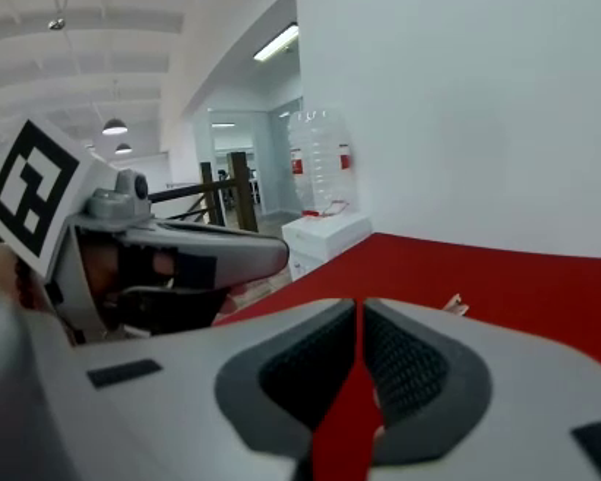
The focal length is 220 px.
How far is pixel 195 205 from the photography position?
10.849ft

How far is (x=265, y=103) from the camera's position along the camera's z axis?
169.73 inches

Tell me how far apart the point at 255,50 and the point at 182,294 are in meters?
2.257

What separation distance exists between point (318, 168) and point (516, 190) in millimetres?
738

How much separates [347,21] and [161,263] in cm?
118.7

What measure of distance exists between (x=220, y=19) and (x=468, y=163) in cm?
254.2

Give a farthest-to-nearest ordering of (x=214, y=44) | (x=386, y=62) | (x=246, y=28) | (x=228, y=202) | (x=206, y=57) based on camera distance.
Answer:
(x=228, y=202) > (x=206, y=57) > (x=214, y=44) > (x=246, y=28) > (x=386, y=62)

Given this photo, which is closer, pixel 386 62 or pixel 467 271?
pixel 467 271

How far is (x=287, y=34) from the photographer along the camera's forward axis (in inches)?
87.27

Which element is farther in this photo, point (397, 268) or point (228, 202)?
point (228, 202)

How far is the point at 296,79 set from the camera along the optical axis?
351.2cm

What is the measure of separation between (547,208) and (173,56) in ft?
17.551

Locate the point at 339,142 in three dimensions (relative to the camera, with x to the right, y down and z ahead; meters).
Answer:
(0.152, -0.396, 0.825)

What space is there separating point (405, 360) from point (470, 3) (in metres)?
0.986

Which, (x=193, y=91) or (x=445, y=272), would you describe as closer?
(x=445, y=272)

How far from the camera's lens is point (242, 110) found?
4.225 meters

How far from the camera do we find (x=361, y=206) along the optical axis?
1008 millimetres

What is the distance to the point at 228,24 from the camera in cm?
139.7

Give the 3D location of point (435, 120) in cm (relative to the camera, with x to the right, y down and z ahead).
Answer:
(46.9, -41.6, 60.5)

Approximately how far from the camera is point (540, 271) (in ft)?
1.381

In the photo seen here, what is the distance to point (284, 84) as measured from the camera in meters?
3.737

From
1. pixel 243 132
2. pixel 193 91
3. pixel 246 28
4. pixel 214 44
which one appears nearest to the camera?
pixel 246 28

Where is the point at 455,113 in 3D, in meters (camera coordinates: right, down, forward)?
(0.515, -0.417, 0.540)
